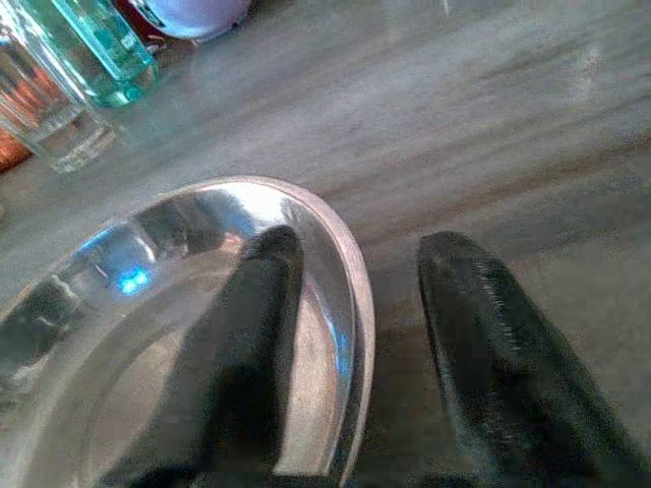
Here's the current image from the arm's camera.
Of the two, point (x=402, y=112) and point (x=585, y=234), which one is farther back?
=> point (x=402, y=112)
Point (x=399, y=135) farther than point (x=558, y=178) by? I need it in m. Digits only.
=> 0.047
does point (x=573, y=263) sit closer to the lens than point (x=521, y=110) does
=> Yes.
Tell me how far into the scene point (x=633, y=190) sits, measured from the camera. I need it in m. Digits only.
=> 0.109
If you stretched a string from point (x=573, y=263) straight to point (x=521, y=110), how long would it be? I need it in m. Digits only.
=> 0.076
